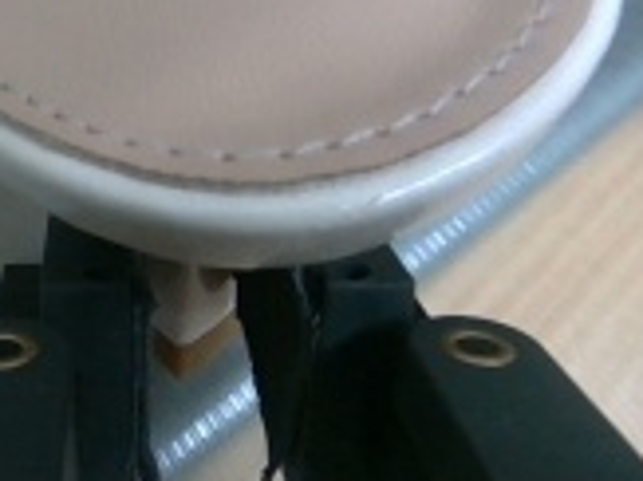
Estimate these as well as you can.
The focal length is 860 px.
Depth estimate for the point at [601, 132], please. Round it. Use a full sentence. The depth of the point at [601, 132] is 0.17 m.
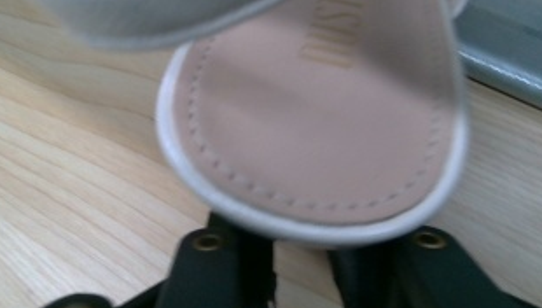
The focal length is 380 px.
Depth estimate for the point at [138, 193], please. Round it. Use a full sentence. The depth of the point at [138, 193] is 0.14 m.
